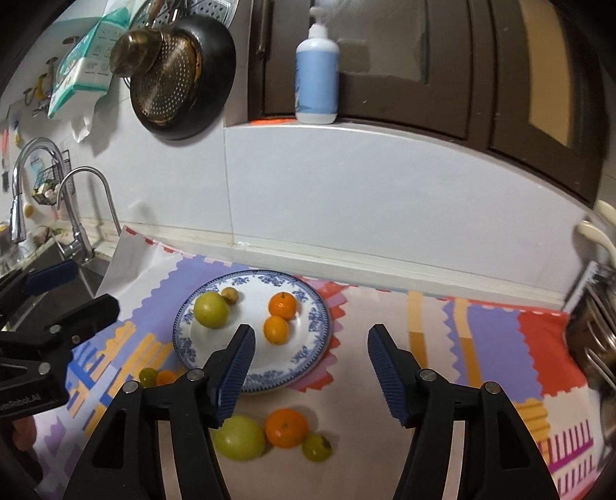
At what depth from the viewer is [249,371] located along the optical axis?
0.249 m

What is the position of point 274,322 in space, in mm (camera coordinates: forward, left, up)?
(284, 46, -71)

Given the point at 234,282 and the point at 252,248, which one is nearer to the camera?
the point at 234,282

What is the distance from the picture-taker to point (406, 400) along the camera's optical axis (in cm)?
6.4

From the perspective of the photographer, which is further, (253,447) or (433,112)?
(433,112)

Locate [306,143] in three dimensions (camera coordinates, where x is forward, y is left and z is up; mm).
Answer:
(289, 7, 163)

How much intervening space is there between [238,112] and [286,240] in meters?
0.231

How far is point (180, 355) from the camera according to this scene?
24.8 centimetres

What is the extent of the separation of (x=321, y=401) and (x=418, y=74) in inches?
18.79

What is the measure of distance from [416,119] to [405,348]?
0.336 meters

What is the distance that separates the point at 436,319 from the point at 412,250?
0.116 meters

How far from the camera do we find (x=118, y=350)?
244 millimetres

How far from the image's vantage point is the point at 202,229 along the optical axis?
41.3cm

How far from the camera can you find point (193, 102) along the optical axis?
0.242 meters

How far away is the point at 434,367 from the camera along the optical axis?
10.27 inches

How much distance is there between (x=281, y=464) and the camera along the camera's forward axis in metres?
0.167

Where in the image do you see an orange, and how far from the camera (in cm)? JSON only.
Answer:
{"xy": [287, 427], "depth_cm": 17.5}

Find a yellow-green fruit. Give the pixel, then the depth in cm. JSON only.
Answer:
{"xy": [239, 437], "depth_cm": 15.5}

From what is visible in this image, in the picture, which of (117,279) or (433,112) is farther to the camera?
(117,279)
